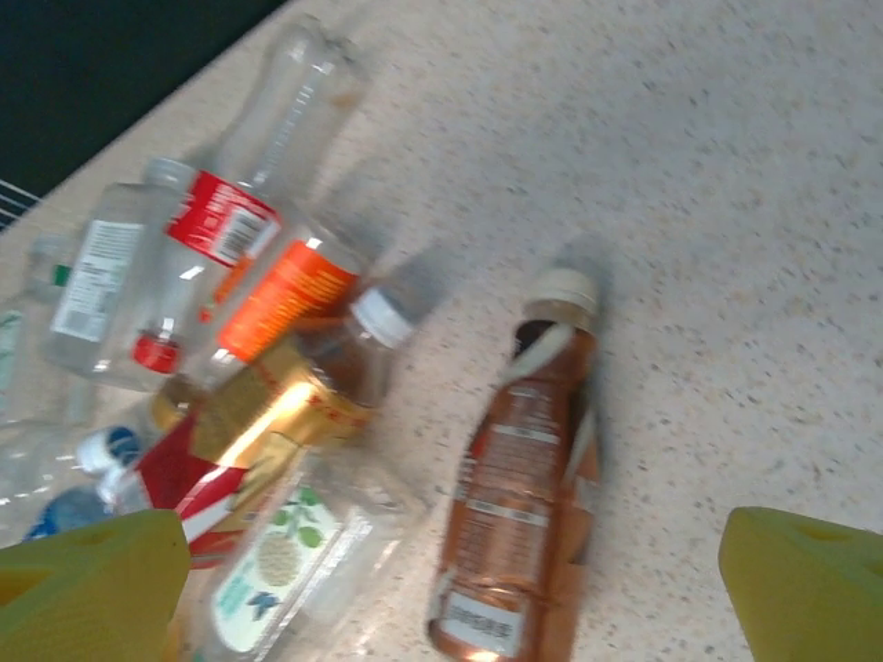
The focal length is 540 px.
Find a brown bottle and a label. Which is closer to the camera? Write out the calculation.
Brown bottle: at (511, 582), depth ≈ 18.6 cm
Label: at (87, 306), depth ≈ 36.5 cm
Comparison: 18.6 < 36.5
Answer: brown bottle
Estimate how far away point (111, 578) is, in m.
0.074
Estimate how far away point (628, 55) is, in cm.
28.9
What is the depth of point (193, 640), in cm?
31.5
